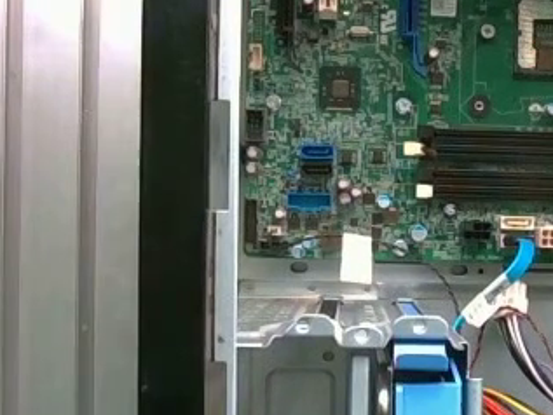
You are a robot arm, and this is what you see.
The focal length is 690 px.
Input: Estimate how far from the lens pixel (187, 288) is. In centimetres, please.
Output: That's 20.1 centimetres.
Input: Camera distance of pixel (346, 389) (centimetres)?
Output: 36.4 centimetres, roughly.
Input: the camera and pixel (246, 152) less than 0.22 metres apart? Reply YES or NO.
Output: NO
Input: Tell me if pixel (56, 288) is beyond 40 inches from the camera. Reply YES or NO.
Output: NO
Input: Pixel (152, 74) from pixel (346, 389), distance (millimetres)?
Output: It comes to 222 millimetres.
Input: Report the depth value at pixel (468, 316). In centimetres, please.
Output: Estimated at 29.4 centimetres.
